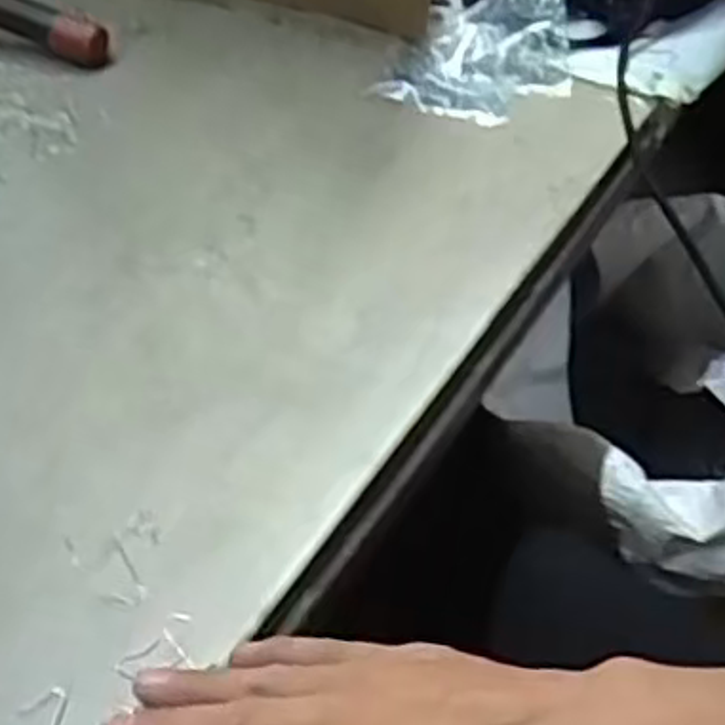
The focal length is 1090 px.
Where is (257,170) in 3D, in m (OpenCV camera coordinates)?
(-0.058, -0.109, 0.620)

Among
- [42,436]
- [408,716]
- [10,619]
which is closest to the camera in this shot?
[408,716]

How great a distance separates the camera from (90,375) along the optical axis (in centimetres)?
51.4

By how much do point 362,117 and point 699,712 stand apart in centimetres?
43.6

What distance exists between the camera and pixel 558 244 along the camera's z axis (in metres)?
0.58

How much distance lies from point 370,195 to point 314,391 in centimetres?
15.6

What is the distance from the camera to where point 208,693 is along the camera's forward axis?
1.199ft

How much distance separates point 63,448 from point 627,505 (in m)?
0.32

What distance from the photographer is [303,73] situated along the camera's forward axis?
2.314ft

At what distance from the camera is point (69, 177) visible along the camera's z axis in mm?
630

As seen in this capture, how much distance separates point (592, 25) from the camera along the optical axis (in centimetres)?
73.3

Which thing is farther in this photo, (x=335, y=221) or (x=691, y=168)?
(x=691, y=168)

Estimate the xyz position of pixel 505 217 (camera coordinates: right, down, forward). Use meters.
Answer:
(0.080, -0.080, 0.596)

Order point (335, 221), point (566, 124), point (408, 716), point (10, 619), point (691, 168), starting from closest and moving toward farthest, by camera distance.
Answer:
point (408, 716), point (10, 619), point (335, 221), point (566, 124), point (691, 168)

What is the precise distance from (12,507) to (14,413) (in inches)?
2.20

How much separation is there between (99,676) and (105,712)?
14mm

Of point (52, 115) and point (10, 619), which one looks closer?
point (10, 619)

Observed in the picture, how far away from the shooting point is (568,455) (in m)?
0.64

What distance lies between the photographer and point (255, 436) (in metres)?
0.48

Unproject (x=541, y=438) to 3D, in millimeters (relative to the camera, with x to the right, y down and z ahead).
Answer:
(108, 46, 647)

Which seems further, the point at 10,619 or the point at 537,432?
the point at 537,432

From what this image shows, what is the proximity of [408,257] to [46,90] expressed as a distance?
11.05 inches

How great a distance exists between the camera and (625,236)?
0.78 meters
